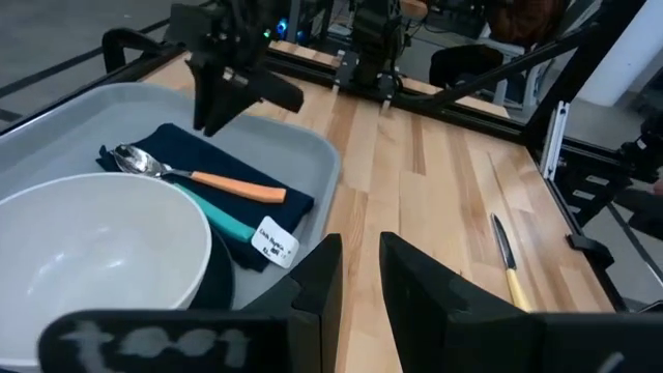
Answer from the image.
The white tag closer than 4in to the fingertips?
Nope.
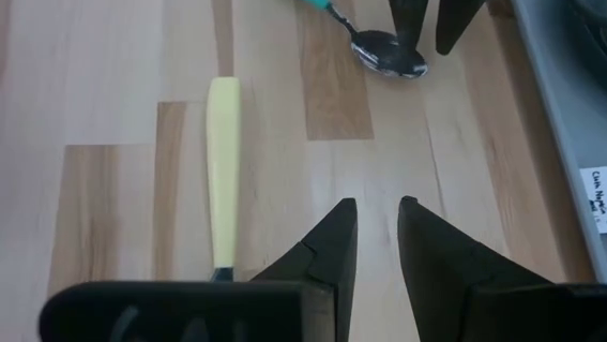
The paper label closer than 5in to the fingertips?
Nope.
